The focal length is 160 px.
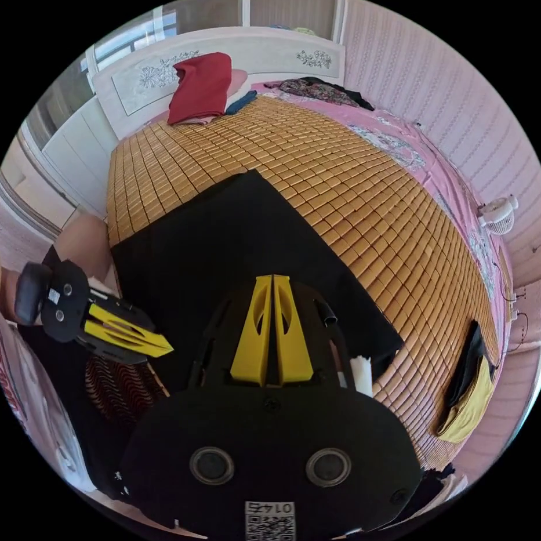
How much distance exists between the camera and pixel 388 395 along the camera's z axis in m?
0.201

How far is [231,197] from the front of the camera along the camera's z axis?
0.313 m

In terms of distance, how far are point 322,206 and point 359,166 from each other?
0.813 feet

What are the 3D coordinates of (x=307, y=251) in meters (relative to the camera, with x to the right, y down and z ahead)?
(0.062, -0.033, 0.272)

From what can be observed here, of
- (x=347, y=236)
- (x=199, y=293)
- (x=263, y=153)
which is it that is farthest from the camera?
(x=263, y=153)

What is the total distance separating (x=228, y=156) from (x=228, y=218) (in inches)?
9.56

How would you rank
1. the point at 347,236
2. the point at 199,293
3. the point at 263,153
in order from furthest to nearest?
1. the point at 263,153
2. the point at 347,236
3. the point at 199,293

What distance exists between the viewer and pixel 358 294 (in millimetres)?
253

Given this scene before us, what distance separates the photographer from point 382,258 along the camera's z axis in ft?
0.970

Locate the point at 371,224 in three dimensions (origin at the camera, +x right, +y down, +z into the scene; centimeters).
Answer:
(23.3, -10.8, 32.4)

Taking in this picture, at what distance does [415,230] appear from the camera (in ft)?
1.067

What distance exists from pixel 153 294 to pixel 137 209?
261mm

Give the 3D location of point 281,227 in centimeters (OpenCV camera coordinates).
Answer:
(2.0, -7.7, 28.7)

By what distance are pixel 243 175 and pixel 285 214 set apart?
5.85 inches

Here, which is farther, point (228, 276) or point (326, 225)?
point (326, 225)

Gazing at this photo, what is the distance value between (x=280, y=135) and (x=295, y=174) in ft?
0.727

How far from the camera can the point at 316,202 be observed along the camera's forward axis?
33.7 cm

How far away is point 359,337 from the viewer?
0.753 ft

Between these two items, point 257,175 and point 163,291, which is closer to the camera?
point 163,291

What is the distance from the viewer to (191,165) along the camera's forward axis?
1.224 feet

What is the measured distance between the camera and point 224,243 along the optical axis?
27.8 centimetres

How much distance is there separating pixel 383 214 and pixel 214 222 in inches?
15.53

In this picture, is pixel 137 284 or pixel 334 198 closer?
pixel 137 284
